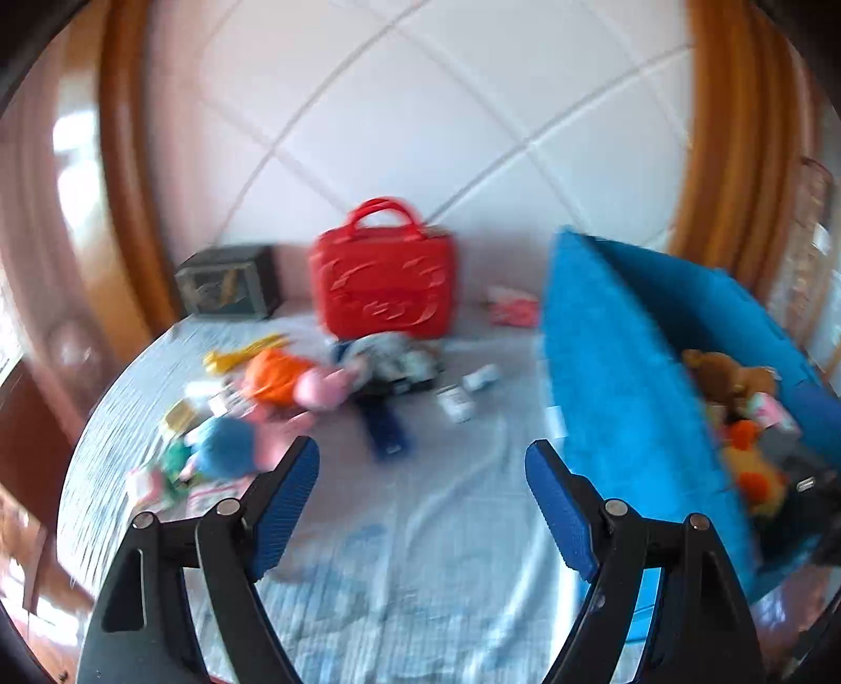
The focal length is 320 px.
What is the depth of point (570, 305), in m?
0.43
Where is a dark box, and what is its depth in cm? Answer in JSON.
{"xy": [220, 281], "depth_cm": 69.7}
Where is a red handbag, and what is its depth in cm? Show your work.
Pixel: (375, 279)
Endpoints: (310, 268), (455, 267)
Apparent span = sqrt((455 - 310)**2 + (268 - 267)**2) = 145 px
Physical span ~ 28.2 cm
Depth = focal length * physical span / apparent span = 320 * 28.2 / 145 = 62.2 cm
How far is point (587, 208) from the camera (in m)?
0.67
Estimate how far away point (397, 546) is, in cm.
37.4
